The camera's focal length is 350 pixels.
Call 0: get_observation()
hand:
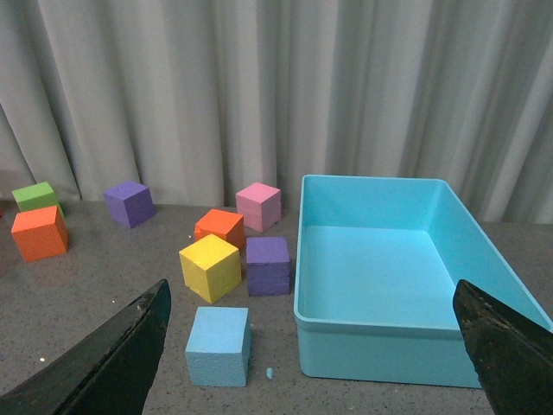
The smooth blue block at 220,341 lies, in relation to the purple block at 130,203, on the right side of it in the image.
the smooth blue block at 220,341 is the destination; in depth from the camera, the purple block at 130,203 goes closer
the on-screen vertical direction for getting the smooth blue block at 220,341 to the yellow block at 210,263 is up
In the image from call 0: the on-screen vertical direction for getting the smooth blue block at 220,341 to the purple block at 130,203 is up
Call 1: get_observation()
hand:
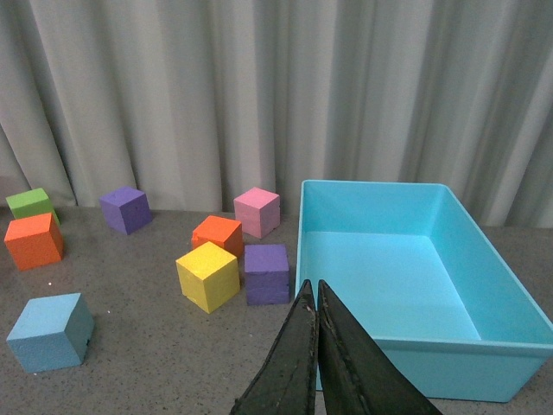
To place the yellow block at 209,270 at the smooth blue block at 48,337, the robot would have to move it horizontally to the left in the image.
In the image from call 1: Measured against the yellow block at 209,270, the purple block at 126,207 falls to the left in the image.
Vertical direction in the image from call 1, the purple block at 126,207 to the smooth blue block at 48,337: down.
